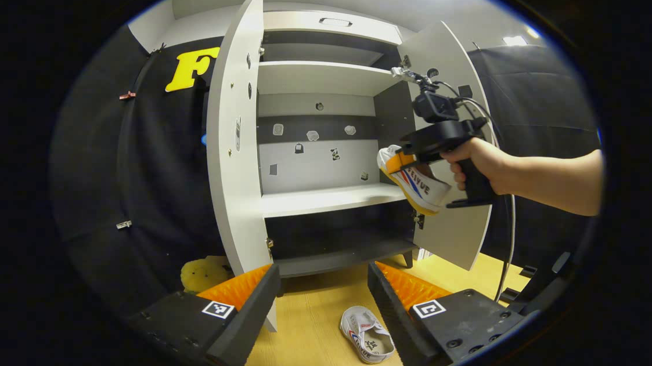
Looking through the camera, the yellow plush toy at column 204, row 273 is about 44 centimetres away.
Seen from the camera, of the point at column 215, row 107 and the point at column 266, row 70 the further one is the point at column 266, row 70.
The point at column 389, row 69 is at a depth of 56 centimetres.
When the point at column 278, row 76 and the point at column 252, row 279 are compared by distance to the camera, the closer is the point at column 252, row 279.
From the viewpoint of this photo, the point at column 342, row 196 is 54 centimetres away.
The real-world distance between the point at column 266, row 70 and the yellow plush toy at column 204, row 273 is approximately 76 centimetres.
Going straight from the point at column 389, row 69 to the point at column 252, row 279 covers 79 centimetres.
